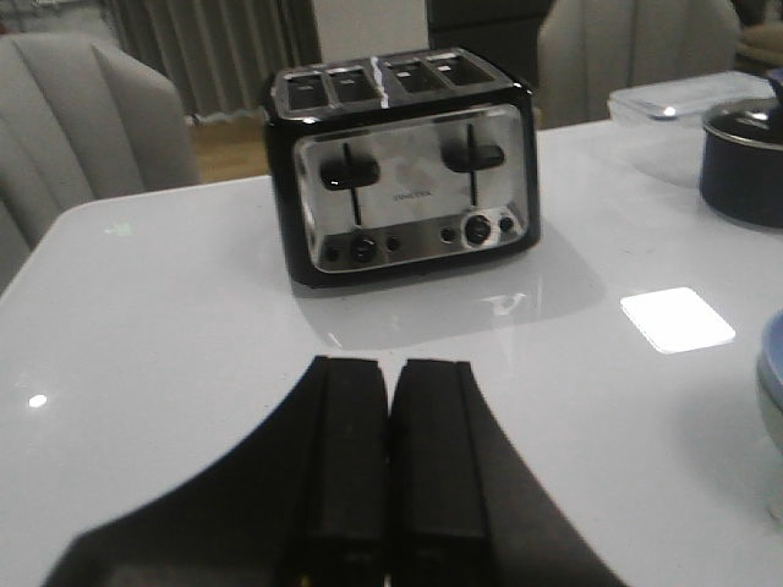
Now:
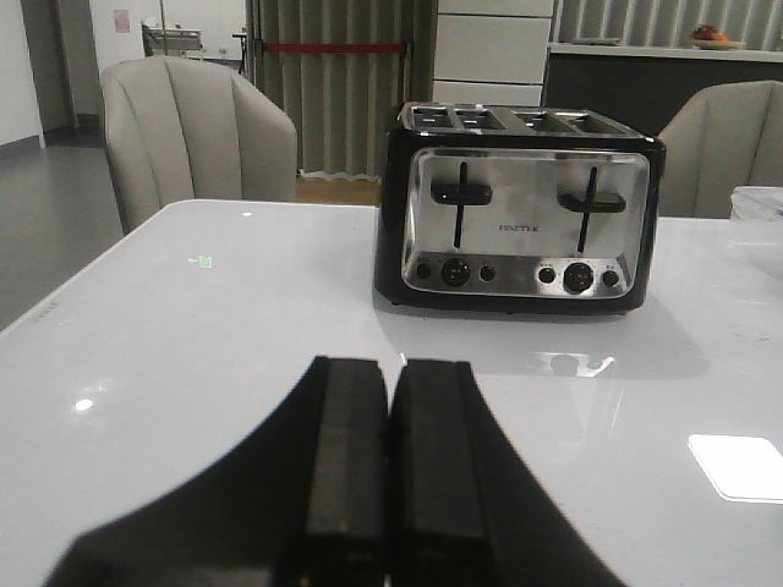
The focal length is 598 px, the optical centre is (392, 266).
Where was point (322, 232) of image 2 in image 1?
[227, 217]
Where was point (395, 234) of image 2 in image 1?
[296, 225]
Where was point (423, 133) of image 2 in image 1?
[299, 121]
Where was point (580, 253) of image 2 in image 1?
[475, 206]
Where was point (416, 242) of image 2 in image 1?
[318, 229]
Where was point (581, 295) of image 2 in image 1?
[483, 245]
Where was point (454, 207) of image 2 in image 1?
[346, 190]
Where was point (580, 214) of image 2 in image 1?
[466, 173]
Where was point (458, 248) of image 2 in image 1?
[360, 226]
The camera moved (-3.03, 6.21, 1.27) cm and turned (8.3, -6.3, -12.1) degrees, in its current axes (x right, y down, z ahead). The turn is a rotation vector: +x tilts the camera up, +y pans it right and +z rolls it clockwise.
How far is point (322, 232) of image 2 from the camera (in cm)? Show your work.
Same point in image 1: (227, 217)
Lens distortion: small
With the camera's turn undone = (227, 217) rotated by (-8.3, 6.3, 12.1) degrees = (301, 278)
Disparity in y = 278 − 232 = 46 px
Pixels from centre = 278 − 266 = 12 px
Depth = (focal length × move down − pixels from centre × move ahead) / disparity = (598 × 6.21 − 12 × 1.27) / 46 = (3713.58 − 15.24) / 46 = 3698.34 / 46 = 80.4 cm
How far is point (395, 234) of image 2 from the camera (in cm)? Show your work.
Same point in image 1: (296, 225)
Lens distortion: small
With the camera's turn undone = (296, 225) rotated by (-8.3, 6.3, 12.1) degrees = (364, 299)
Disparity in y = 299 − 234 = 65 px
Pixels from centre = 299 − 266 = 33 px
Depth = (focal length × move down − pixels from centre × move ahead) / disparity = (598 × 6.21 − 33 × 1.27) / 65 = (3713.58 − 41.91) / 65 = 3671.67 / 65 = 56.5 cm
